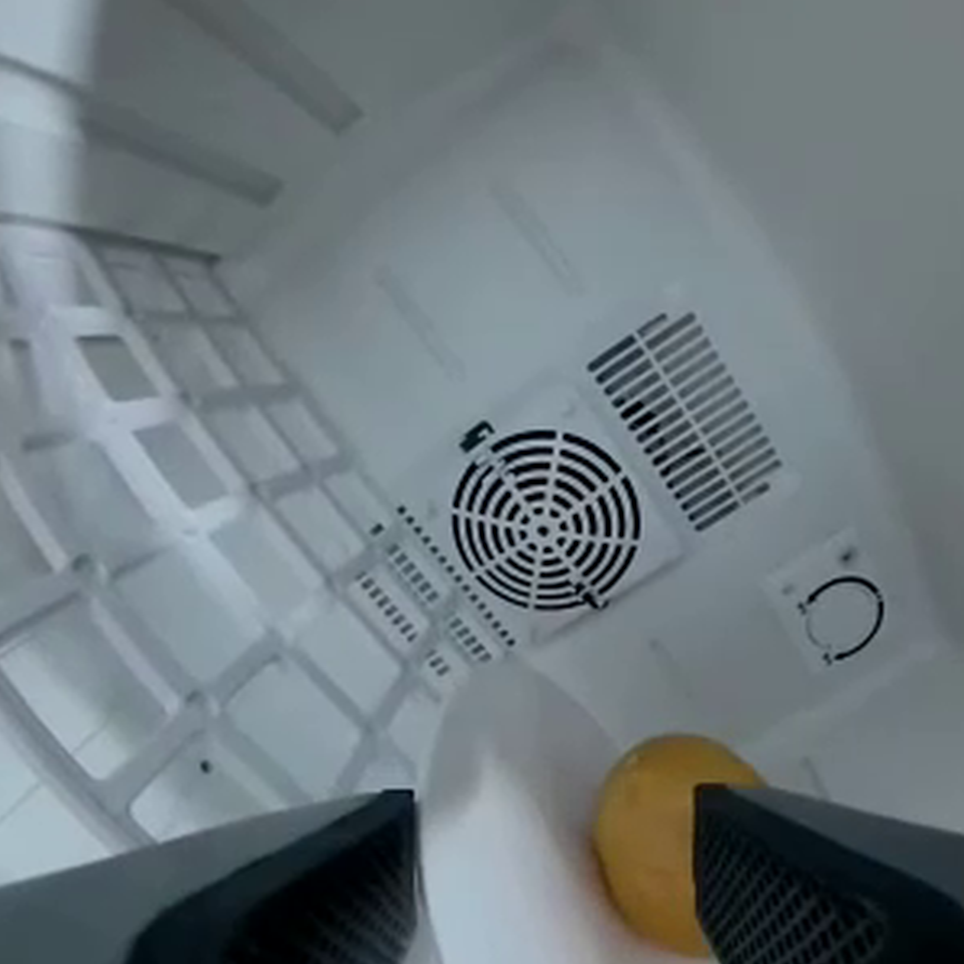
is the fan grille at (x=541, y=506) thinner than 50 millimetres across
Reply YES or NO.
NO
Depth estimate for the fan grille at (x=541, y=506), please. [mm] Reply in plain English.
From where the picture was taken, the fan grille at (x=541, y=506) is about 189 millimetres away.
